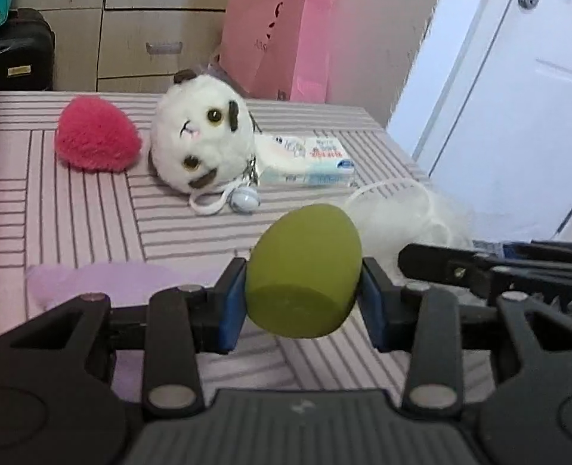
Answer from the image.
the surface at (30, 213) vs the surface at (279, 108) closest: The surface at (30, 213).
farthest of the surface at (231, 383) and the surface at (25, 207): The surface at (25, 207).
dist the surface at (279, 108) to the surface at (419, 238): 25.4 cm.
direct distance the surface at (25, 207)–the surface at (30, 213): 0.7 cm.
depth to the surface at (419, 238): 22.1 cm.
